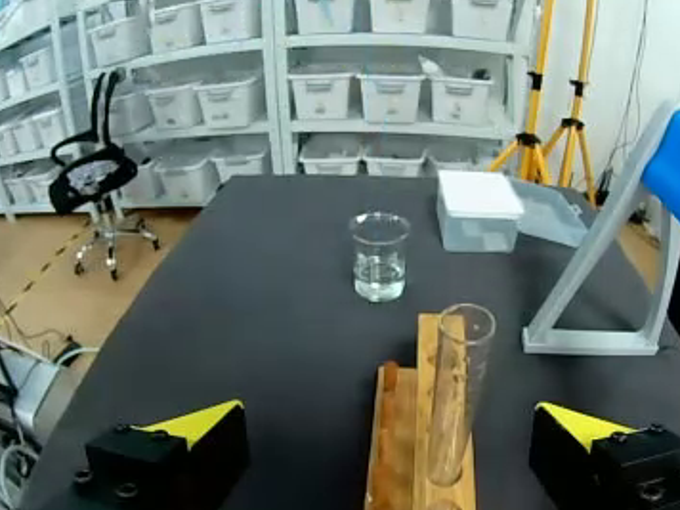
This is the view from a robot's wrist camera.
Q: Depth of the surface at (642, 222) from the viewer? (in m) Round it. Leave out the unit.
A: 2.0
Q: If you measured from the camera, would the surface at (438, 132) or the surface at (591, 140) be closer?
A: surface at (438, 132)
Q: The surface at (390, 85) vs the surface at (434, 241), which is nearer the lens?
A: surface at (434, 241)
Q: Is the distance from the camera to the surface at (297, 358) smaller than the distance from the camera to the surface at (340, 507)? True or false?
A: false
Q: Please estimate how far the surface at (390, 85) lies from the surface at (642, 222). (in m) Round it. Leave out the unit.
A: 1.8
Q: Estimate the real-world distance between the surface at (434, 241) and the surface at (297, 358). (in m) Round it. Leave out the unit.
A: 0.3
